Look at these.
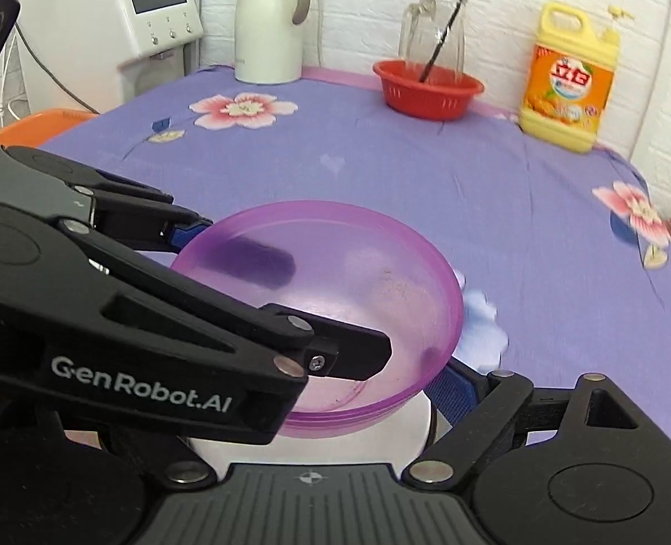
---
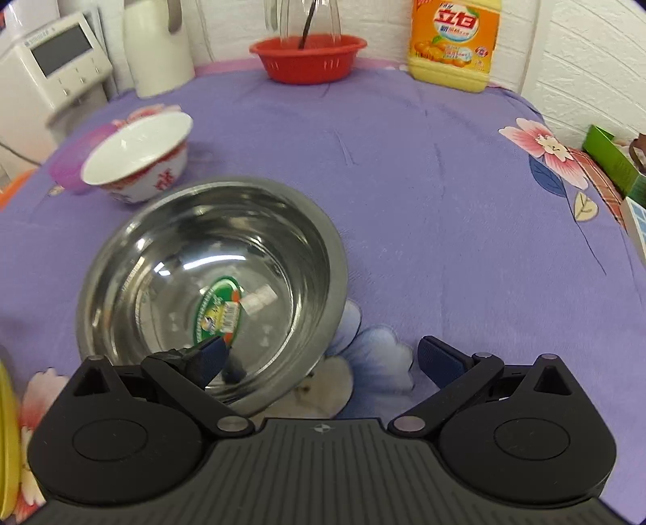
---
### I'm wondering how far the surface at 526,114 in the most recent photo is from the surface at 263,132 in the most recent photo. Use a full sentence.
A string stretched from the surface at 263,132 in the most recent photo to the surface at 526,114 in the most recent photo would measure 39.3 cm.

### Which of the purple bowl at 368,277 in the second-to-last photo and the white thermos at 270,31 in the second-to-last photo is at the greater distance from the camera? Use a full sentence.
Of the purple bowl at 368,277 in the second-to-last photo and the white thermos at 270,31 in the second-to-last photo, the one with the larger depth is the white thermos.

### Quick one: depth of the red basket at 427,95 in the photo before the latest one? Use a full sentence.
The red basket at 427,95 in the photo before the latest one appears at a camera distance of 54.6 cm.

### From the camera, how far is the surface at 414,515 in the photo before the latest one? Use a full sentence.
Relative to the camera, the surface at 414,515 in the photo before the latest one sits at a depth of 4.9 cm.

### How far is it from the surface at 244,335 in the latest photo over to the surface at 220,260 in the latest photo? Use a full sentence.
The vector from the surface at 244,335 in the latest photo to the surface at 220,260 in the latest photo has a length of 4.4 cm.

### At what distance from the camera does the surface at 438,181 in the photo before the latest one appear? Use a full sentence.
The distance between the lens and the surface at 438,181 in the photo before the latest one is 43.4 cm.

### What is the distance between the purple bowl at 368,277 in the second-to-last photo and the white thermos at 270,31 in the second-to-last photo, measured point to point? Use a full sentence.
The segment joining the purple bowl at 368,277 in the second-to-last photo and the white thermos at 270,31 in the second-to-last photo has a length of 62.2 cm.

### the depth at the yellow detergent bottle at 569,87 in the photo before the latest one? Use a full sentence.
The camera sees the yellow detergent bottle at 569,87 in the photo before the latest one at a depth of 51.7 cm.

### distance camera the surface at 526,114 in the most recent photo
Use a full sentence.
The surface at 526,114 in the most recent photo has a depth from the camera of 34.7 cm.

